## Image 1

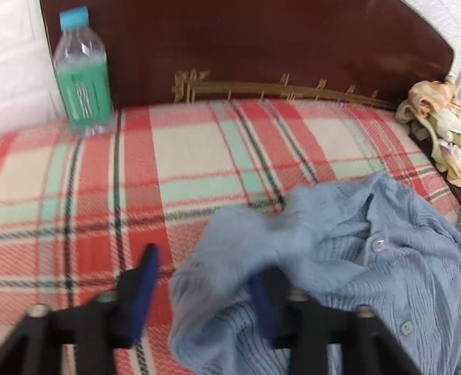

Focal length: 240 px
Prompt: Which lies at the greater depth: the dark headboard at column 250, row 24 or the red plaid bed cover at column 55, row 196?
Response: the dark headboard

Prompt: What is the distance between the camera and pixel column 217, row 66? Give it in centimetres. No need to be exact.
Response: ~28 cm

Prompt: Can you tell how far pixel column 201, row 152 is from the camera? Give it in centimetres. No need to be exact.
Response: ~25 cm

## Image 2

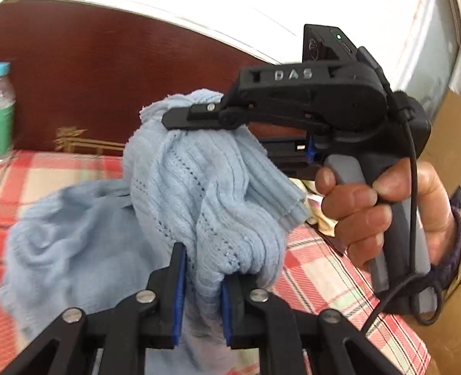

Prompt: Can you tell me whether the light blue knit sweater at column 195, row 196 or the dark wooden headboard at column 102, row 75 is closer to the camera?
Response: the light blue knit sweater

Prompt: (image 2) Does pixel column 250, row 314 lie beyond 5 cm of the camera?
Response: yes

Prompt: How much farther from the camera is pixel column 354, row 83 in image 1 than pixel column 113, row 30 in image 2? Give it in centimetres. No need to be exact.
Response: 11 cm

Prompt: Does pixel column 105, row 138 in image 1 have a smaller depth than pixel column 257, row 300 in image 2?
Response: no

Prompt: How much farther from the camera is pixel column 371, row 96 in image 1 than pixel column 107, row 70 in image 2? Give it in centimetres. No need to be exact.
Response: 12 cm

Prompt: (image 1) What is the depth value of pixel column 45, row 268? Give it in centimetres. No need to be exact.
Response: ~14 cm

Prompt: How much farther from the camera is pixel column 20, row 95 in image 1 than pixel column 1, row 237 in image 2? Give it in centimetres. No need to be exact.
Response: 6 cm

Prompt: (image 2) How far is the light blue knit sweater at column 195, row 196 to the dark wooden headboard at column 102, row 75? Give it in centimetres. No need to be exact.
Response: ~28 cm

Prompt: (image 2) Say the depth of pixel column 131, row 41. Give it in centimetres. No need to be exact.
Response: ~27 cm

